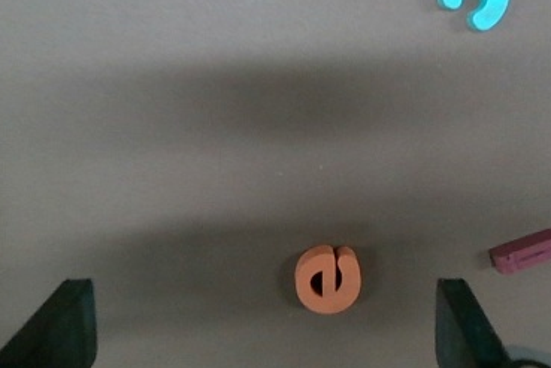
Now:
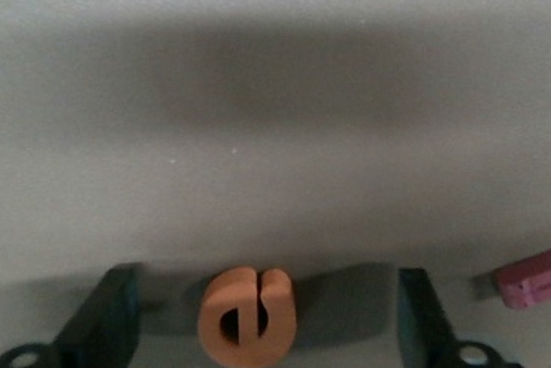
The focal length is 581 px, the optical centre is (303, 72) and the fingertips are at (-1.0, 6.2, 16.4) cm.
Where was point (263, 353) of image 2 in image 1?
[339, 302]
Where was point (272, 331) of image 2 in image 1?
[345, 287]
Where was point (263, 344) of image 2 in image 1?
[339, 296]
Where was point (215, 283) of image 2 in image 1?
[307, 254]
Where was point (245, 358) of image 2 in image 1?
[327, 305]
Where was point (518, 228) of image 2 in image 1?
[506, 218]
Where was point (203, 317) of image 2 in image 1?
[299, 277]
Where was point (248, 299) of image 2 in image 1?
[329, 265]
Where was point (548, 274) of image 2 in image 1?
[526, 250]
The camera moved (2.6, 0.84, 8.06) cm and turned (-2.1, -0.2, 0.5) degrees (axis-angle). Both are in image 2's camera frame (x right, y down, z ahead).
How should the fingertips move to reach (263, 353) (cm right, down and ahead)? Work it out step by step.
In image 1: (339, 302)
Lens distortion: small
Without the rotation = (339, 302) rotated by (2.1, 0.2, -0.5) degrees = (342, 277)
Shift in x = 342 - 263 = 79 px
Pixels from centre = 342 - 303 = 39 px
Depth = (focal length · move right - pixels from centre · move ahead) / shift = (581 · 2.6 - 39 · 8.06) / 79 = (1510.6 - 314.34) / 79 = 1196.26 / 79 = 15.1 cm
Right of the camera = (x - centre x) · depth / focal length = (263 - 303) · 15.1 / 581 = -1.0 cm
Down from the camera = (y - centre y) · depth / focal length = (353 - 72) · 15.1 / 581 = 7.3 cm
From the fingertips = (right, down, depth) - fingertips = (-1.0, 7.3, 15.1) - (-1.0, 6.2, 16.4) = (0.0, 1.1, -1.3) cm
Between the fingers? maybe
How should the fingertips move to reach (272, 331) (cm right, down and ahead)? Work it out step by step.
In image 1: (345, 287)
Lens distortion: small
Without the rotation = (345, 287) rotated by (2.1, 0.2, -0.5) degrees = (348, 263)
Shift in x = 348 - 272 = 76 px
Pixels from centre = 348 - 303 = 45 px
Depth = (focal length · move right - pixels from centre · move ahead) / shift = (581 · 2.6 - 45 · 8.06) / 76 = (1510.6 - 362.7) / 76 = 1147.9 / 76 = 15.1 cm
Right of the camera = (x - centre x) · depth / focal length = (272 - 303) · 15.1 / 581 = -0.8 cm
Down from the camera = (y - centre y) · depth / focal length = (331 - 72) · 15.1 / 581 = 6.7 cm
From the fingertips = (right, down, depth) - fingertips = (-0.8, 6.7, 15.1) - (-1.0, 6.2, 16.4) = (0.2, 0.5, -1.3) cm
Between the fingers? yes
